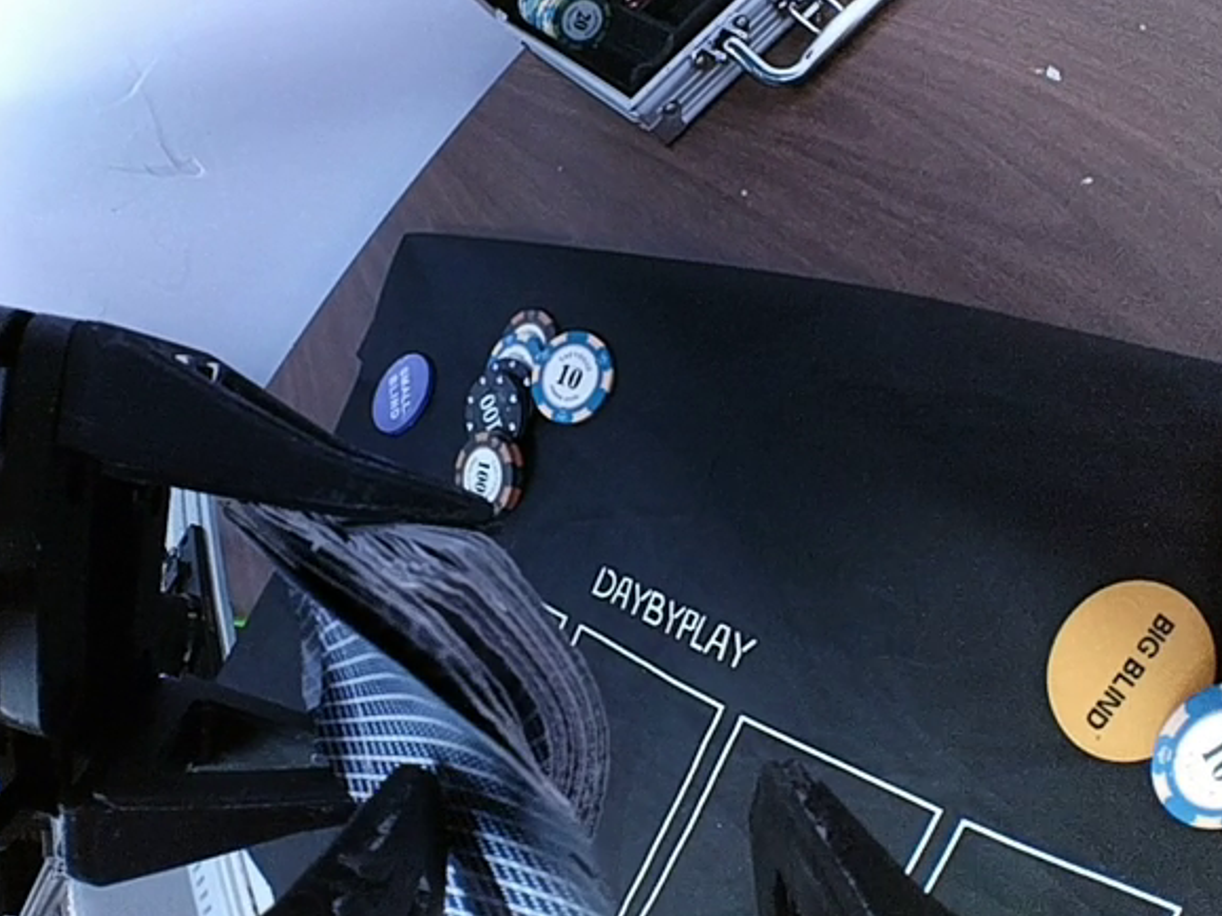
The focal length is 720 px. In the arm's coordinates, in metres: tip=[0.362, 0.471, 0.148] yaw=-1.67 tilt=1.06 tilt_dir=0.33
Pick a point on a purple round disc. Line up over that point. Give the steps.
Purple round disc: pixel (404, 385)
Spot straight below the gripper: (858, 770)
Error right in the image: about -0.213 m
Error up in the image: about 0.208 m
Image right, in the arm's axes = (cos(yaw), sin(yaw)) = (cos(-1.67), sin(-1.67)) = (-0.099, -0.995)
Image up, in the arm's axes = (-sin(yaw), cos(yaw)) = (0.995, -0.099)
Move = error right * image right + error up * image up = -0.213 * (-0.099, -0.995) + 0.208 * (0.995, -0.099) = (0.228, 0.191) m
New position = tip + move = (0.362, 0.471) + (0.228, 0.191) = (0.590, 0.662) m
Length of the move = sqrt(0.228^2 + 0.191^2) = 0.297 m
Lined up already (within 0.02 m)? 0.297 >= 0.02, so no
